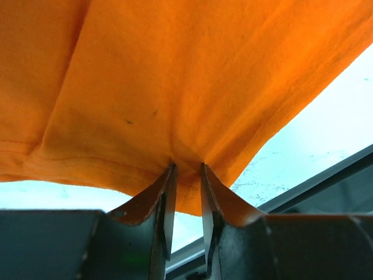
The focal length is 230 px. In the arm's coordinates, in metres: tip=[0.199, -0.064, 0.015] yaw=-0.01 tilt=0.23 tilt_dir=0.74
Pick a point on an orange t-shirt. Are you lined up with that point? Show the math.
Orange t-shirt: at (175, 75)
Going straight down, the gripper lands at: (187, 168)
Error right in the picture ≈ -0.004 m
Error up in the picture ≈ 0.064 m
Picture right, in the arm's axes = (cos(yaw), sin(yaw)) = (cos(-0.01), sin(-0.01)) = (1.000, -0.010)
Picture up, in the arm's axes = (-sin(yaw), cos(yaw)) = (0.010, 1.000)
Move = error right × picture right + error up × picture up = -0.004 × (1.000, -0.010) + 0.064 × (0.010, 1.000) = (-0.003, 0.064) m
Target = tip + move = (0.199, -0.064) + (-0.003, 0.064) = (0.196, 0.000) m
Distance to move = √((-0.003)² + 0.064²) = 0.064 m
Lined up (within 0.02 m)? 0.064 ≥ 0.02, so no
